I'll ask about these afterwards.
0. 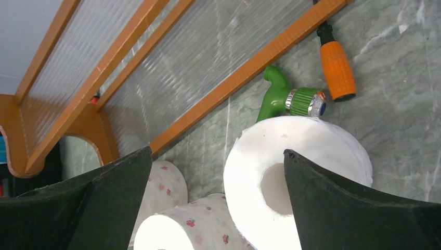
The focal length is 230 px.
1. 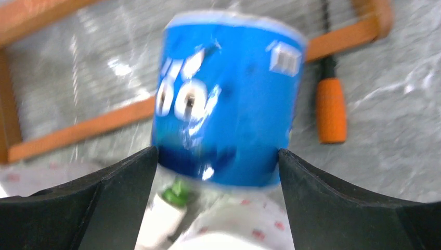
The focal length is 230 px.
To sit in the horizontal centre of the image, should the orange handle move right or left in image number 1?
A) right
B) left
B) left
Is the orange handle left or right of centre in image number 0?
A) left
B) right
B) right
